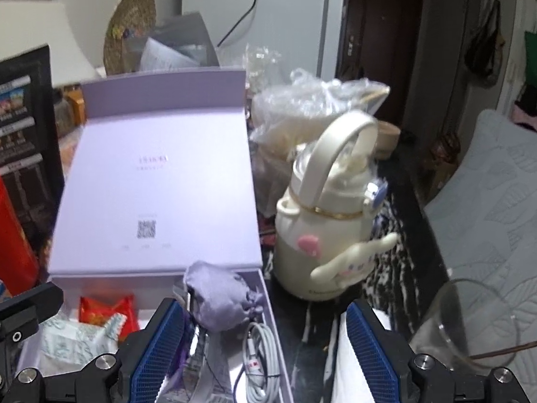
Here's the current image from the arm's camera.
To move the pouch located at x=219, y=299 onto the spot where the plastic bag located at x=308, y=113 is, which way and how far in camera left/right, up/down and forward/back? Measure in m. Right: 0.086 meters, up: 0.187 meters, forward: 0.104 meters.
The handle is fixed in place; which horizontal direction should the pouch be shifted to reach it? Right.
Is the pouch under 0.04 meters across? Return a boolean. False
